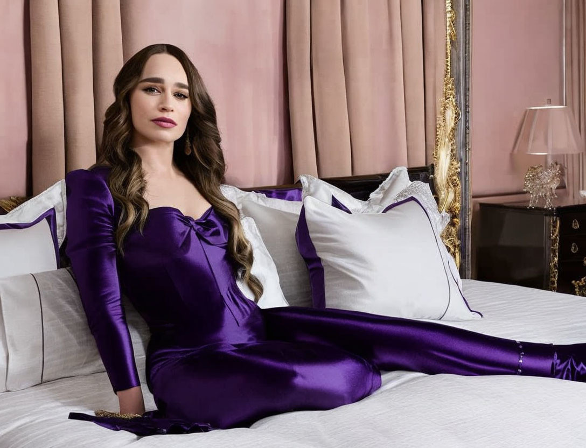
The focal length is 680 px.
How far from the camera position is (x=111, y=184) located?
1677 mm

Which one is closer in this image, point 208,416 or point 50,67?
point 208,416

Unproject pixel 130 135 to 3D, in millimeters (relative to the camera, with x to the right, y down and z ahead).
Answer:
(-439, -237, 1842)

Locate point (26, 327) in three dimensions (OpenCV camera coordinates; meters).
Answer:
(-0.60, 0.23, 1.53)

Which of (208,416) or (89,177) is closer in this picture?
(208,416)

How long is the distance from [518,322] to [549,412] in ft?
2.56

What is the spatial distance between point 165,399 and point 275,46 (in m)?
1.66

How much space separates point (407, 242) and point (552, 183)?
185cm

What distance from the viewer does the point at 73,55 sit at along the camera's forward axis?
2053mm

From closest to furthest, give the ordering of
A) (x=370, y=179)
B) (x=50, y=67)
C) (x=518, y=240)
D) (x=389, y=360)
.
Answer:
1. (x=389, y=360)
2. (x=50, y=67)
3. (x=370, y=179)
4. (x=518, y=240)

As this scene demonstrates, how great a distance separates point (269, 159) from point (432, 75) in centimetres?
97

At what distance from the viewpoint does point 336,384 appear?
135cm

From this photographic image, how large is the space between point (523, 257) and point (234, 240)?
2.14 metres

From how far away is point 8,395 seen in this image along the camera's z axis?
4.89 feet

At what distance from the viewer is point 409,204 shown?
2.19m

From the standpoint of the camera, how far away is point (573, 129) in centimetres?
360

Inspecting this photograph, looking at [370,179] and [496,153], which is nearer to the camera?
[370,179]

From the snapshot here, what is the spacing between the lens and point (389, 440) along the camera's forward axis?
112 centimetres

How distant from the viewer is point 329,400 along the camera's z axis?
134cm

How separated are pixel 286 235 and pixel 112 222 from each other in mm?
631

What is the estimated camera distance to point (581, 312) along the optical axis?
2.08 m

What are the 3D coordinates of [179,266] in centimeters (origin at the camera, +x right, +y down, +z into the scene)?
(-27, 10, 163)

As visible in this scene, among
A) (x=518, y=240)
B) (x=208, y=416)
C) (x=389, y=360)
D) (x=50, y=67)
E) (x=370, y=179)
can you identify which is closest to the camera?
(x=208, y=416)
